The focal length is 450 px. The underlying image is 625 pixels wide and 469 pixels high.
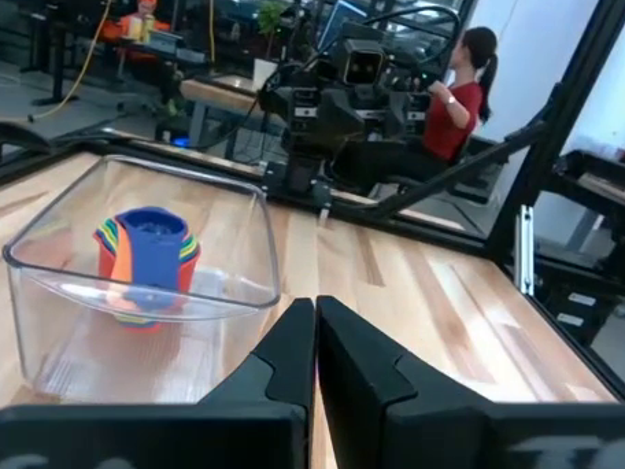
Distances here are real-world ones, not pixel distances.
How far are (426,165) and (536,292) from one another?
1590mm

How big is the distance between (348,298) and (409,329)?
0.241 feet

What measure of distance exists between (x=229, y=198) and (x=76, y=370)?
452mm

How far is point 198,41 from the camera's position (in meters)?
3.313

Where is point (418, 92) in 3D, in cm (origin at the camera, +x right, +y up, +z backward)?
(13.7, 18.5, -59.5)

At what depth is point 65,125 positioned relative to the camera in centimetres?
291.8

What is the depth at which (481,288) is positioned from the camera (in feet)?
2.150

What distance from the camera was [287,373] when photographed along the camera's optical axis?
0.066 m

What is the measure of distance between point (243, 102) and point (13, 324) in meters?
1.552

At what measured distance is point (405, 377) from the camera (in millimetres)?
66

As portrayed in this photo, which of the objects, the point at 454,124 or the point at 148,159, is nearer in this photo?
the point at 148,159

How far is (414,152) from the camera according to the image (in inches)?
87.43

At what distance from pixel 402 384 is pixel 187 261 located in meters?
0.313

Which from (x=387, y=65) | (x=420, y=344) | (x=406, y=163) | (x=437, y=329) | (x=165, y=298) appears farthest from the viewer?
(x=406, y=163)

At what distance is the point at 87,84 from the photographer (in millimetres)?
3544

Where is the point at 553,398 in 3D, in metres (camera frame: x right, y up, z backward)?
(0.231, -0.159, -0.447)

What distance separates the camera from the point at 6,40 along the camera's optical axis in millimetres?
3680

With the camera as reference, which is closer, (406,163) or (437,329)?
(437,329)

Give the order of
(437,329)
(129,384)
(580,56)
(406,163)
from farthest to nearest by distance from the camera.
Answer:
1. (406,163)
2. (580,56)
3. (437,329)
4. (129,384)

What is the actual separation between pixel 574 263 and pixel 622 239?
0.090 metres

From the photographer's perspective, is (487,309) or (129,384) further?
(487,309)

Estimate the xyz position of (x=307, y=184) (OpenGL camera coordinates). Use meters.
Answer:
(-0.010, 0.084, -0.748)

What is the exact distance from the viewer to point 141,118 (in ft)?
11.395
